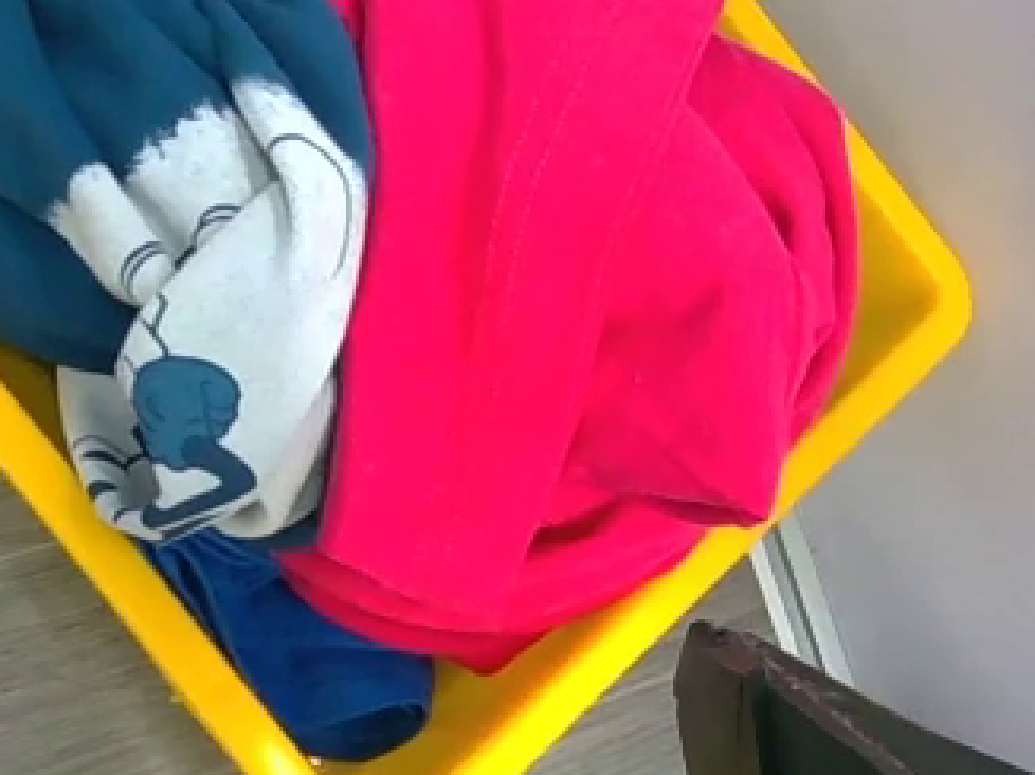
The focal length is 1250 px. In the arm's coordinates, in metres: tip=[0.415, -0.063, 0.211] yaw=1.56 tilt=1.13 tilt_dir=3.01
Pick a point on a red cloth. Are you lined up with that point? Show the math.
Red cloth: pixel (598, 325)
Going straight down, the gripper lands at: (163, 747)
Offset right in the image ≈ 0.072 m
Offset up in the image ≈ 0.079 m
Image right, in the arm's axes = (cos(yaw), sin(yaw)) = (cos(1.56), sin(1.56)) = (0.011, 1.000)
Image up, in the arm's axes = (-sin(yaw), cos(yaw)) = (-1.000, 0.011)
Move = offset right × image right + offset up × image up = 0.072 × (0.011, 1.000) + 0.079 × (-1.000, 0.011) = (-0.078, 0.073) m
Target = tip + move = (0.415, -0.063) + (-0.078, 0.073) = (0.337, 0.010) m
Distance to move = √((-0.078)² + 0.073²) = 0.107 m
Lined up (within 0.02 m)? 0.107 ≥ 0.02, so no
